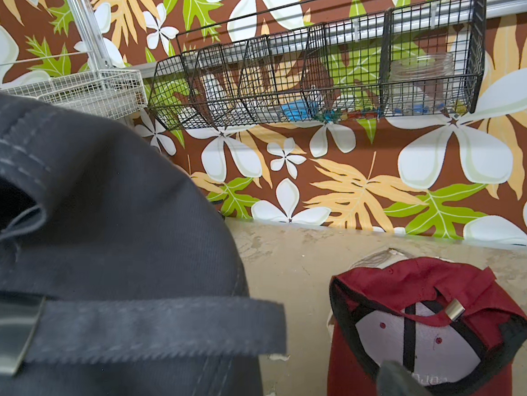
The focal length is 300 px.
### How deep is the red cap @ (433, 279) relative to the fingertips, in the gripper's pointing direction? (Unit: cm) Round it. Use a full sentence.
In the pointing direction, the distance still to close between the jaws and the red cap @ (433, 279) is 26 cm.

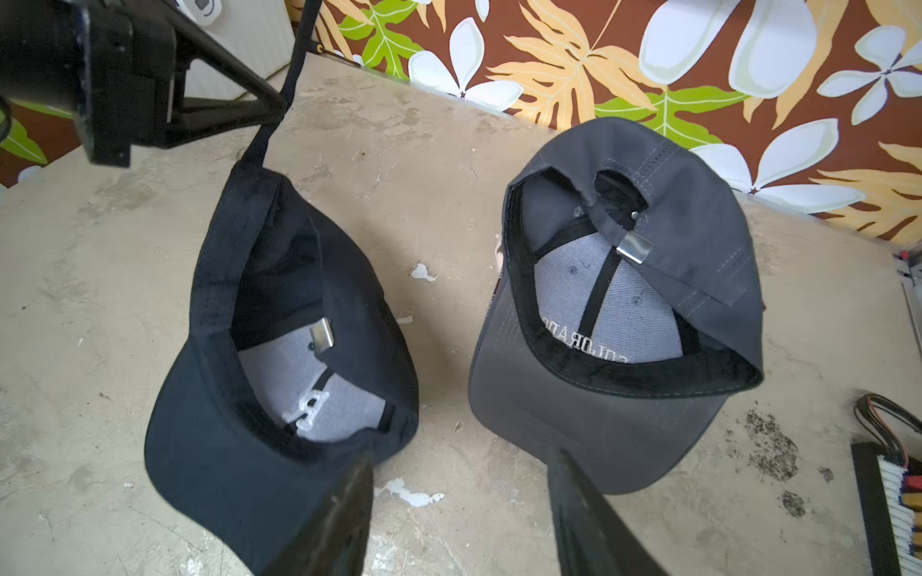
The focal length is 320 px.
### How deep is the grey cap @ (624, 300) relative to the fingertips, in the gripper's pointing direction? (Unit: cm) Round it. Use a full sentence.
In the pointing direction, the distance still to close between the jaws and the grey cap @ (624, 300) is 21 cm.

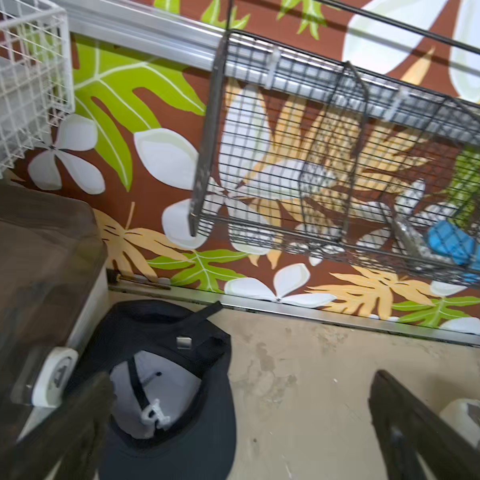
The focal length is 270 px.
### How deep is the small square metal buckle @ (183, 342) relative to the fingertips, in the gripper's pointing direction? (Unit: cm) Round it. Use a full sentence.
In the pointing direction, the distance still to close between the jaws and the small square metal buckle @ (183, 342) is 21 cm.

